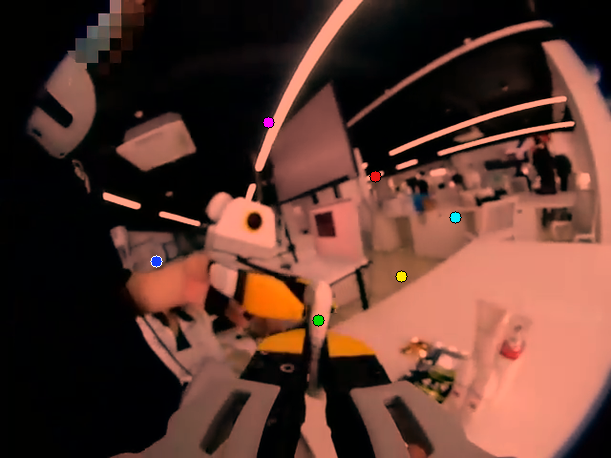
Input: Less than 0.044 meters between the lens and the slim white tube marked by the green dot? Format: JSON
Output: {"value": false}
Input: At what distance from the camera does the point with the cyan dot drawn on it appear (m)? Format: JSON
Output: {"value_m": 2.15}
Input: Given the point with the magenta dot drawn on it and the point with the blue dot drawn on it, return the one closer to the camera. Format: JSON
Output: {"value": "point with the magenta dot drawn on it"}
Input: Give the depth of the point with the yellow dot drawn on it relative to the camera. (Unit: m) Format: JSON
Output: {"value_m": 2.52}
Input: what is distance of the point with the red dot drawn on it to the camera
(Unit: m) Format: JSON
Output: {"value_m": 5.01}
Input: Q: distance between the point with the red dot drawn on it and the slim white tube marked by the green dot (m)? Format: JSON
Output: {"value_m": 5.40}
